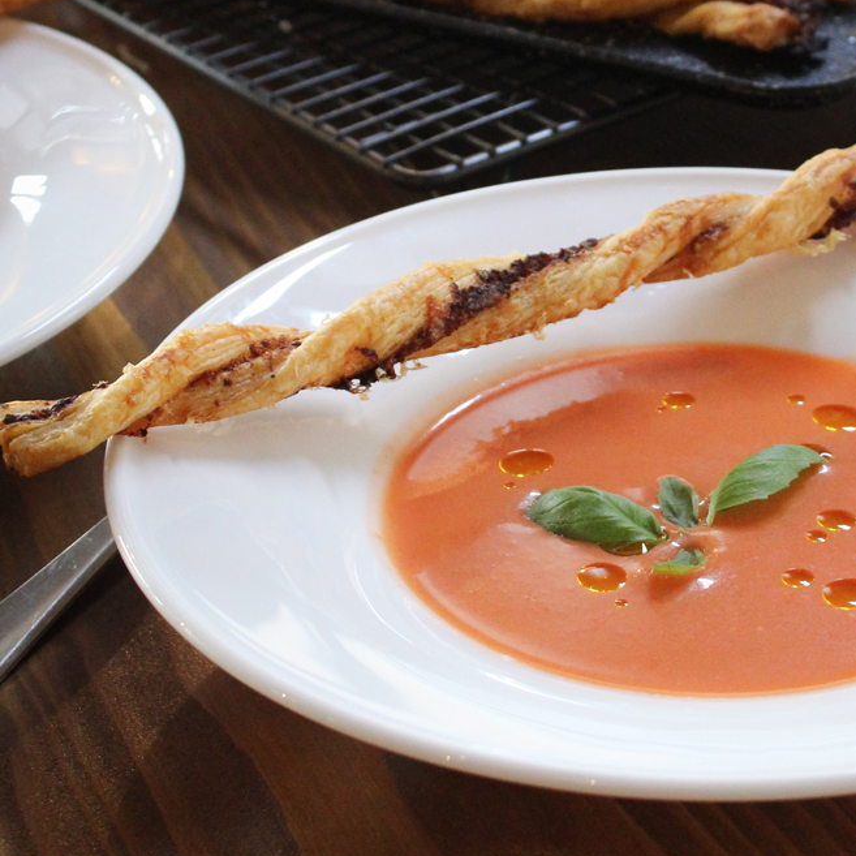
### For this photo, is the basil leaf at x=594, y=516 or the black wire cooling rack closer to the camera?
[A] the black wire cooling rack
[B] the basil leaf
[B] the basil leaf

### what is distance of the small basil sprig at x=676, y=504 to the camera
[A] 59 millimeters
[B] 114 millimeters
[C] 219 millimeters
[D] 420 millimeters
[D] 420 millimeters

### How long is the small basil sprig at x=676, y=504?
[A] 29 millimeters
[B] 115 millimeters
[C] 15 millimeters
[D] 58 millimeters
[D] 58 millimeters

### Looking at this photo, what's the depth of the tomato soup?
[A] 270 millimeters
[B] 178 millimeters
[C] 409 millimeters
[C] 409 millimeters

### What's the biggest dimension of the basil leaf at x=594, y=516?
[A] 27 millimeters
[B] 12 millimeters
[A] 27 millimeters

